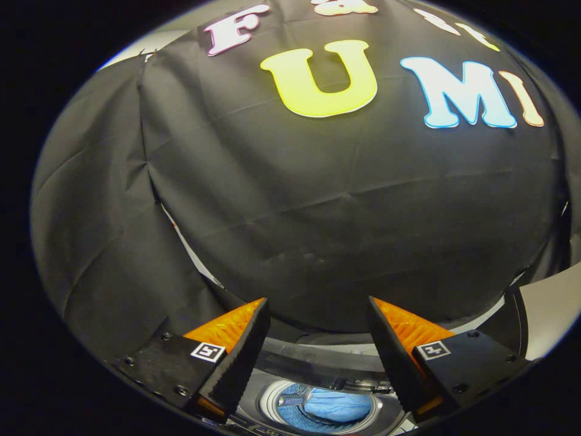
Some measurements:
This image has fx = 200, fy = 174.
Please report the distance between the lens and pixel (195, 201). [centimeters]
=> About 61.2 centimetres.
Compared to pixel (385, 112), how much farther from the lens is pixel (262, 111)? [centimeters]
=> About 7.4 centimetres.
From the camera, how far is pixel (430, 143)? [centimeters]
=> About 43.0 centimetres.
